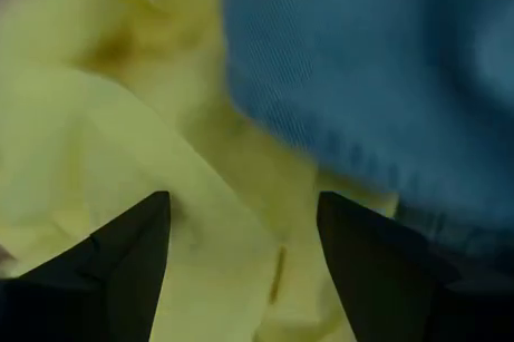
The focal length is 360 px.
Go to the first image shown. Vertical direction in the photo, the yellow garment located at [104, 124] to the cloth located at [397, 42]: up.
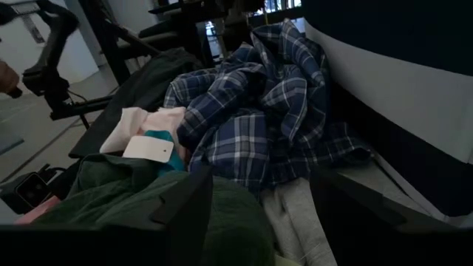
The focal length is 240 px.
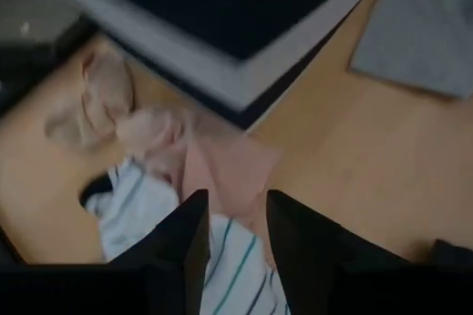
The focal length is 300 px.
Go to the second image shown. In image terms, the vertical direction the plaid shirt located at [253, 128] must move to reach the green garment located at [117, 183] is down.
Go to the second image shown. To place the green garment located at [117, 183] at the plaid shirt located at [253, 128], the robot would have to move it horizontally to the right in the image.
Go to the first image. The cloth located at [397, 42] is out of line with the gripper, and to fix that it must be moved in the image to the left.
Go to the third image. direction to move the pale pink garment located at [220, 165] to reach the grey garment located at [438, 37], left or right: right
